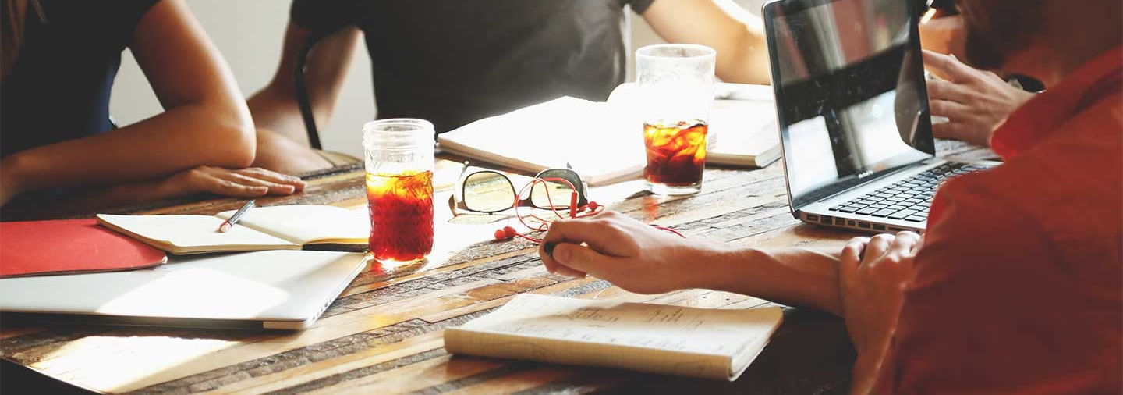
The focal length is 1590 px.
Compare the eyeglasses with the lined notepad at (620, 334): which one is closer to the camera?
the lined notepad
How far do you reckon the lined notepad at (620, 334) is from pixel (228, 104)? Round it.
0.7 metres
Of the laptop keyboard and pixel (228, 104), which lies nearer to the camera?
the laptop keyboard
